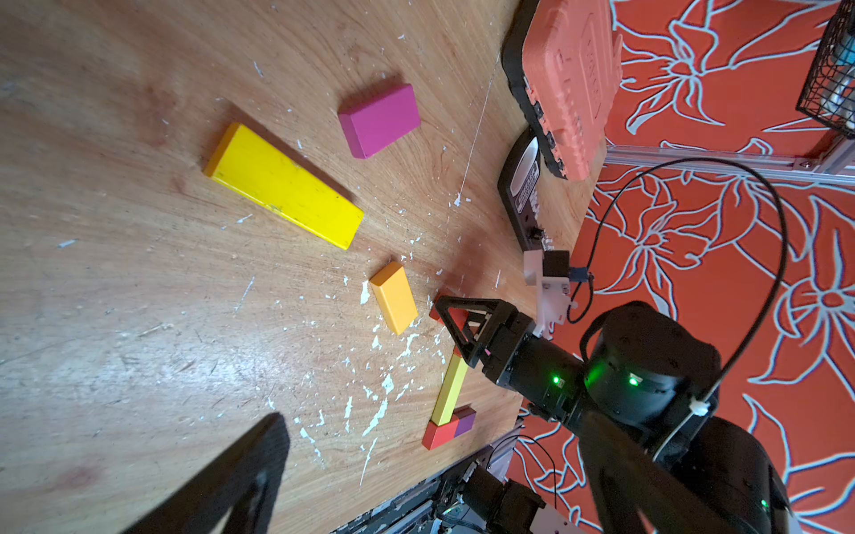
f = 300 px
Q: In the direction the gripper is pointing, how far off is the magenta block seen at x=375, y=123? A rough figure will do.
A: 6 in along the approach axis.
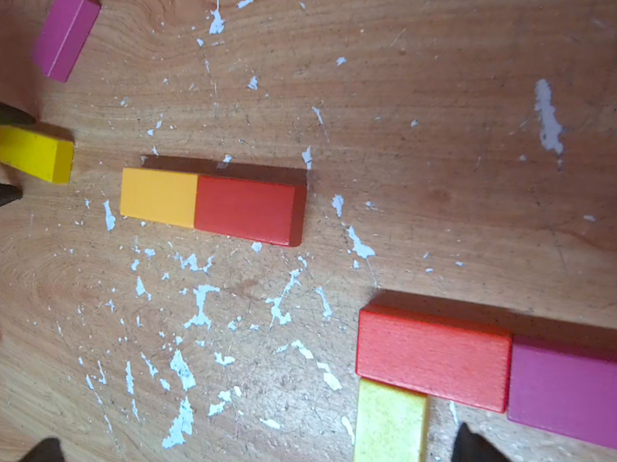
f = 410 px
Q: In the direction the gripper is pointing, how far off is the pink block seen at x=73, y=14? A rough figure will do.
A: 10 in along the approach axis.
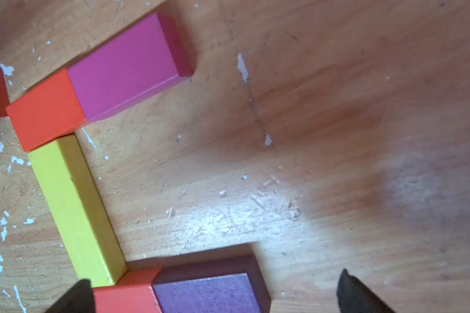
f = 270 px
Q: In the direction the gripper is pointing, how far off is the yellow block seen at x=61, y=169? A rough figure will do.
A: 3 in along the approach axis.
